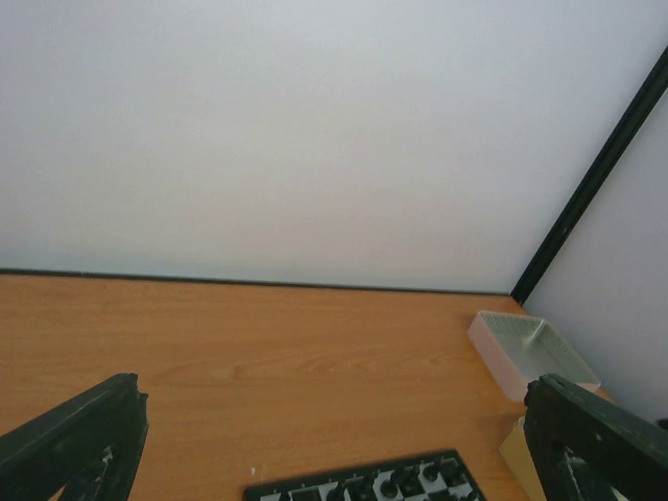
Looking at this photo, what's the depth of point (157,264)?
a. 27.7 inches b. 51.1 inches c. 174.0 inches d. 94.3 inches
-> a.
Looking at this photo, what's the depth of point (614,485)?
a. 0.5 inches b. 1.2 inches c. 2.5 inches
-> c.
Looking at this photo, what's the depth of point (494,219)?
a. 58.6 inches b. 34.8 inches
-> b.
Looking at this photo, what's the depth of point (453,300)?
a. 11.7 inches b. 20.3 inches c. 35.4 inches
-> c.
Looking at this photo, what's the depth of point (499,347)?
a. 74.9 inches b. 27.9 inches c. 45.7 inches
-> b.
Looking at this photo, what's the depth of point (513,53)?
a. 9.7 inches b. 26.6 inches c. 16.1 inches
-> b.
